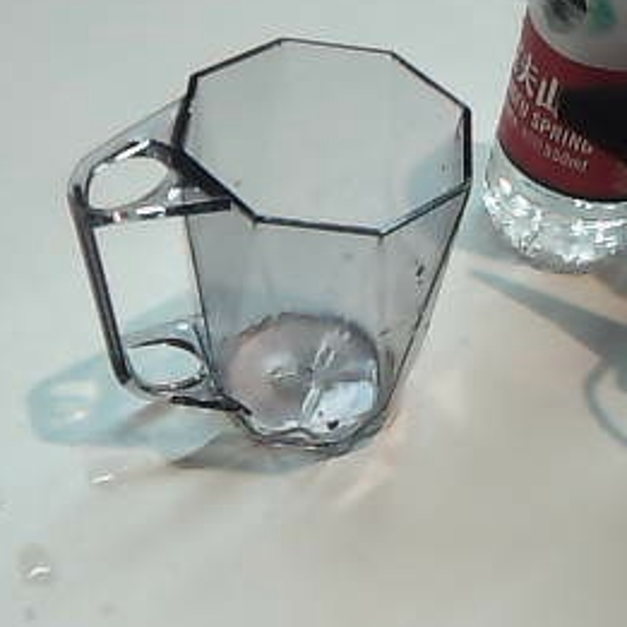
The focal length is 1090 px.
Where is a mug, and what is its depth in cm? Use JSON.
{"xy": [299, 229], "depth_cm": 26.2}
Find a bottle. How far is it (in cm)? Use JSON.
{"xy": [620, 25], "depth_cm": 32.6}
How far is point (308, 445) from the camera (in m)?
0.349
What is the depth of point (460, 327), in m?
0.389
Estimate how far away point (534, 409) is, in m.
0.370
